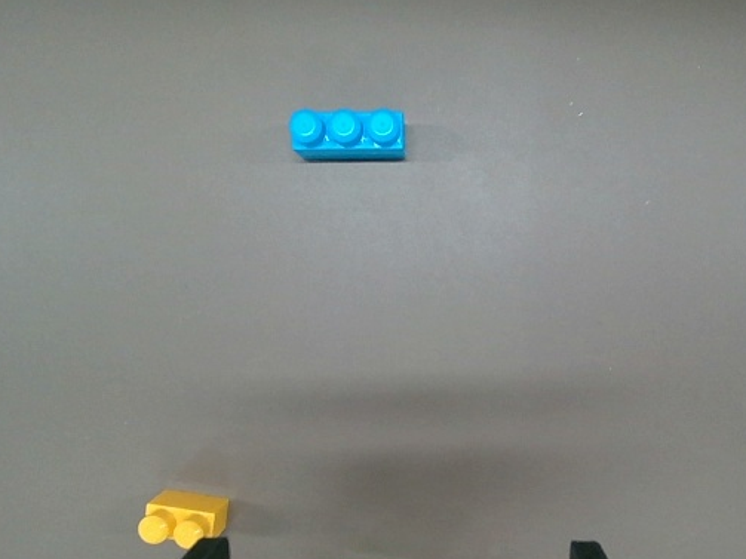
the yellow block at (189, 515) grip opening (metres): 0.068
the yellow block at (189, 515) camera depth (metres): 0.520
